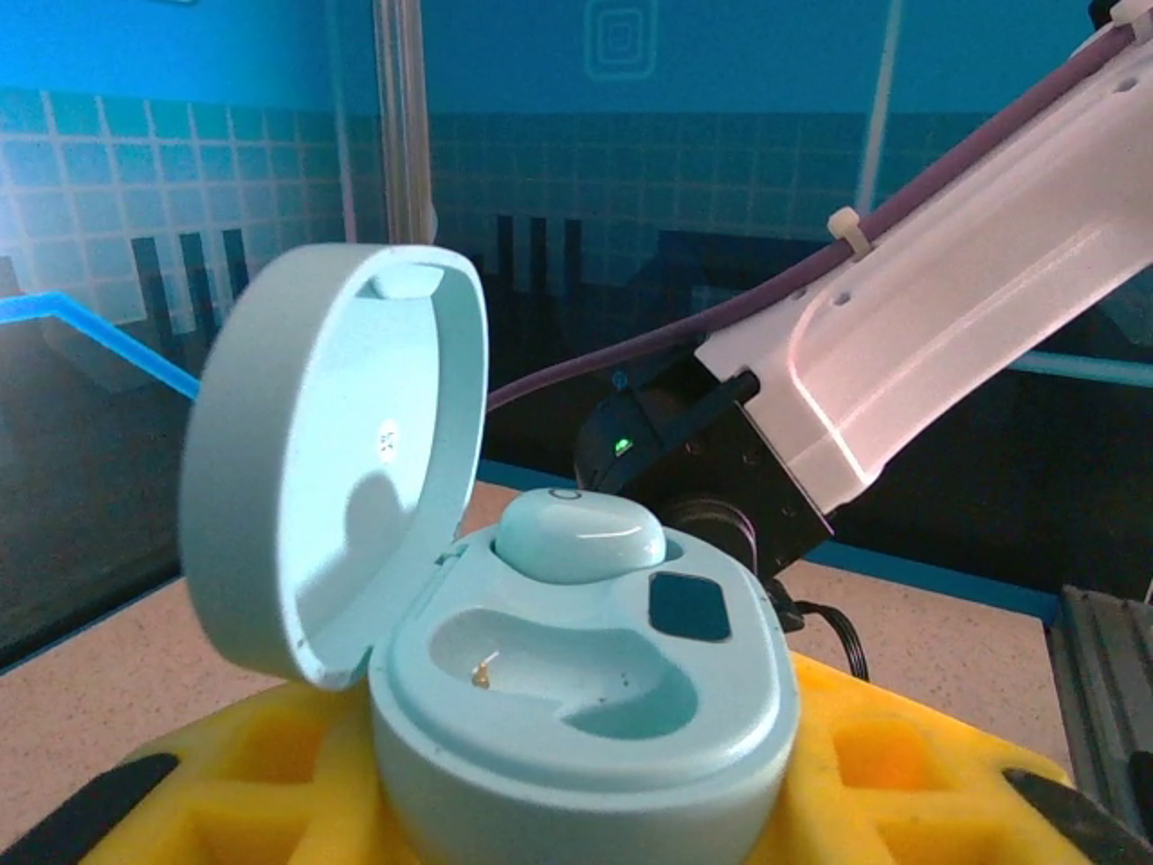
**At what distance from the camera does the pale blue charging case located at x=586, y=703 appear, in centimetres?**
6.9 cm, roughly.

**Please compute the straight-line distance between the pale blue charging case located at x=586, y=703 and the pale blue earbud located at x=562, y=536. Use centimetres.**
2.3 cm

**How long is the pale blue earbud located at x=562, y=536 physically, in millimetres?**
Maybe 22 mm.

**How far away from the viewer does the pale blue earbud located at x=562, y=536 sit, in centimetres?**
8.7 cm.

